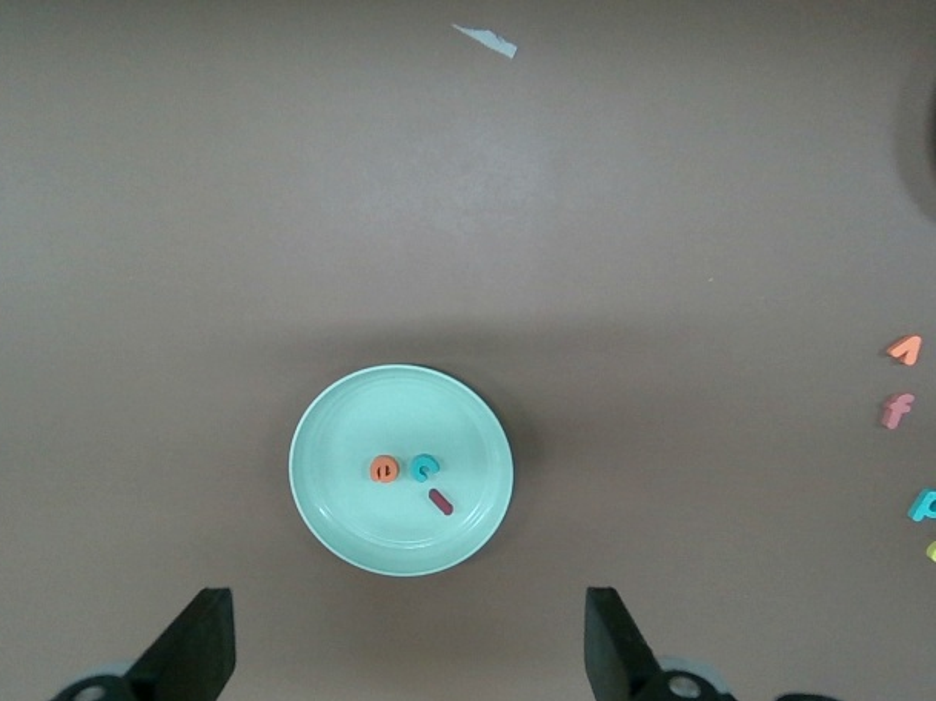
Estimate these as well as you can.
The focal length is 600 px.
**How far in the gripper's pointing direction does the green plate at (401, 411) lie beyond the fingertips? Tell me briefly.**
About 36.7 centimeters along the axis.

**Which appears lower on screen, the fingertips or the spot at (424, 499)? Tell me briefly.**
The fingertips are lower in the 2D image.

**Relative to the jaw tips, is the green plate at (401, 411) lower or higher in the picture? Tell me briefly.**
The green plate at (401, 411) is higher in the picture.

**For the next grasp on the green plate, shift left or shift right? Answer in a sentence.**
I'm going with left.

